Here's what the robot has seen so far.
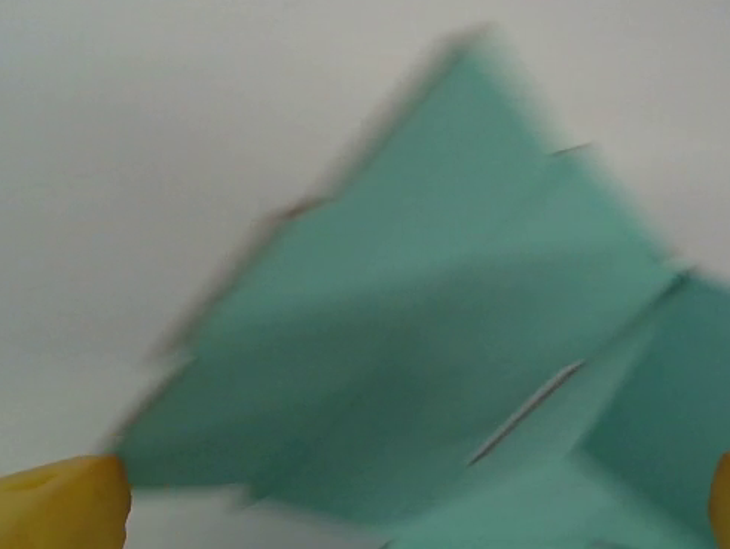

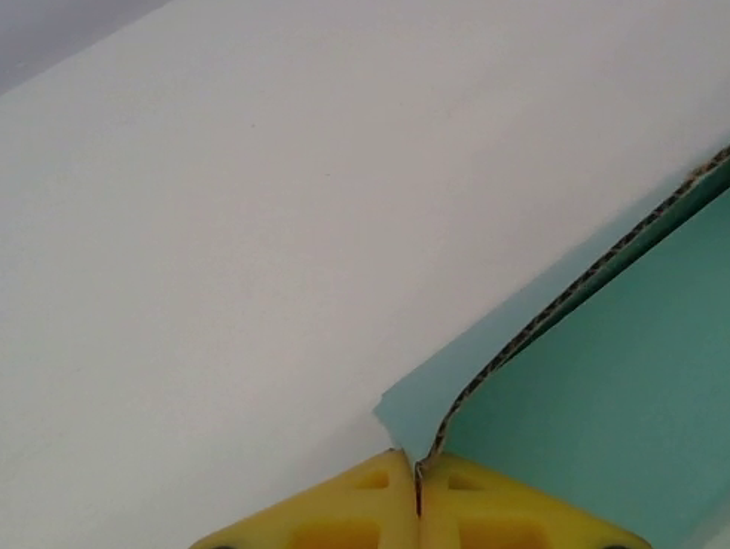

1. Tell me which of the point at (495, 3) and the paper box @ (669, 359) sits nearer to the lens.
Looks like the paper box @ (669, 359).
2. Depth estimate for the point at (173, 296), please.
Roughly 11.7 inches.
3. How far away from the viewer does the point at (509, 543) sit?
Close to 2.8 inches.
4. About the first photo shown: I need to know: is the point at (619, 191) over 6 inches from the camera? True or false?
True.
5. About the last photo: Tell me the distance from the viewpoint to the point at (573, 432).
That's 7.7 inches.
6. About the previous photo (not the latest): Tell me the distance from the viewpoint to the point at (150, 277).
The camera is 9.8 inches from the point at (150, 277).
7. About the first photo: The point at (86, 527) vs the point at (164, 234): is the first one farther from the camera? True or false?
False.
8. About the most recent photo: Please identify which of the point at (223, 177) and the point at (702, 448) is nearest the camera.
Closer: the point at (702, 448)
